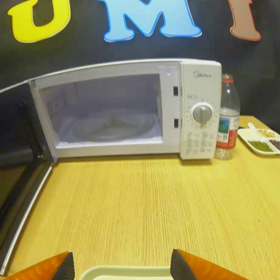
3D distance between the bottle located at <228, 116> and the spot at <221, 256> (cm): 31.5
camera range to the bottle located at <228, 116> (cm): 40.1
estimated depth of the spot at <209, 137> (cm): 40.0
